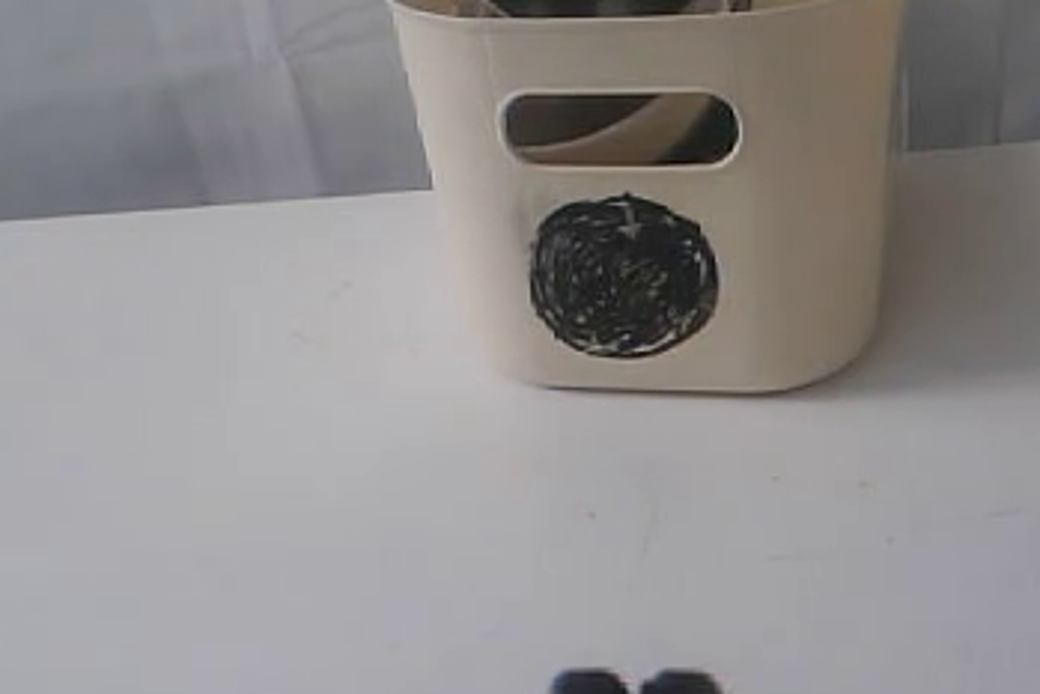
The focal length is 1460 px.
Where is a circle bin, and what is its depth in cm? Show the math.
Location: (722, 275)
Opposite edges: (418, 120), (889, 120)
Size in the image = 889 − 418 = 471 px
Real size ≈ 15.7 cm
Depth = focal length × real size ÷ size in the image = 1460 × 15.7 ÷ 471 = 48.7 cm
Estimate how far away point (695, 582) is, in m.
0.437
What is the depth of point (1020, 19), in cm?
75.2
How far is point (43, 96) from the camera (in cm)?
78.2
